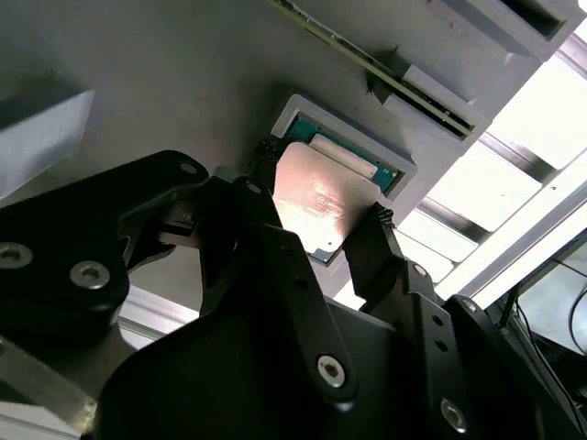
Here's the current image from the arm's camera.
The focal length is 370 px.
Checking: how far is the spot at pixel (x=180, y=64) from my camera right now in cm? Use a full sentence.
In camera coordinates, the spot at pixel (x=180, y=64) has a depth of 13.5cm.
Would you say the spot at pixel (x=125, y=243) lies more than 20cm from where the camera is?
no
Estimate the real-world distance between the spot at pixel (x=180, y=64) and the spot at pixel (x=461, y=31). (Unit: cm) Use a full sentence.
The estimated distance from the spot at pixel (x=461, y=31) to the spot at pixel (x=180, y=64) is 10.2cm.
